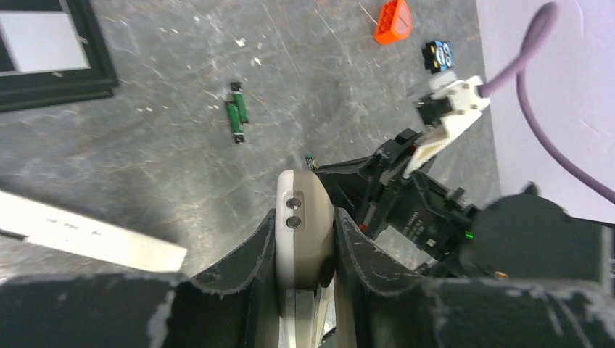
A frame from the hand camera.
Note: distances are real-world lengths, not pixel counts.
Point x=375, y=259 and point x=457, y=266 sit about eighteen centimetres from each other.
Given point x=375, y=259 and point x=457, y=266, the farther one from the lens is point x=457, y=266.
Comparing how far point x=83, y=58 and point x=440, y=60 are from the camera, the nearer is point x=83, y=58.
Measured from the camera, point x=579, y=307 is three centimetres away.
